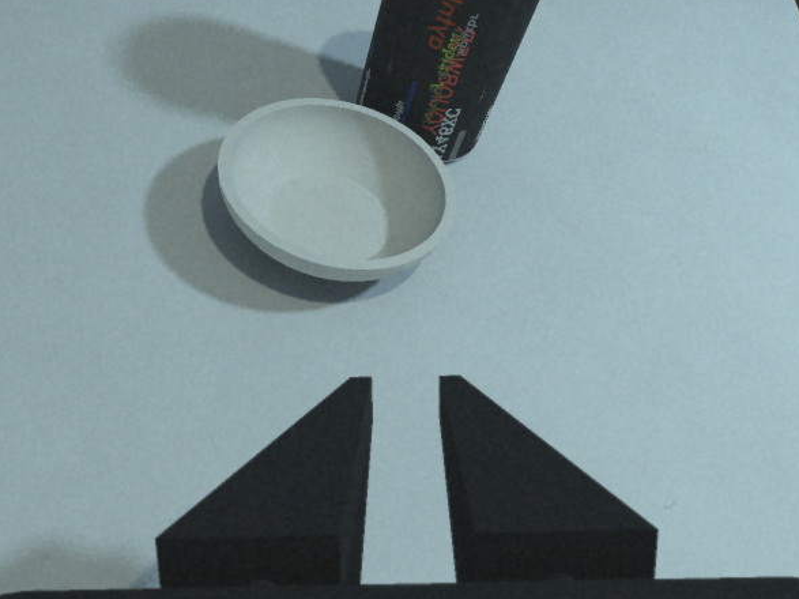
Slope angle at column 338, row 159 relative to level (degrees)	38°
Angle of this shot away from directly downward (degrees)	40°
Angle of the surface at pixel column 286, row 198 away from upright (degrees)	90°
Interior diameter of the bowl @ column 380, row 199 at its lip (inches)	3.5 inches
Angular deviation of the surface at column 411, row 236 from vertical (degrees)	47°
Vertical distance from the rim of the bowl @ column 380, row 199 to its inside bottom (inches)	1.0 inches
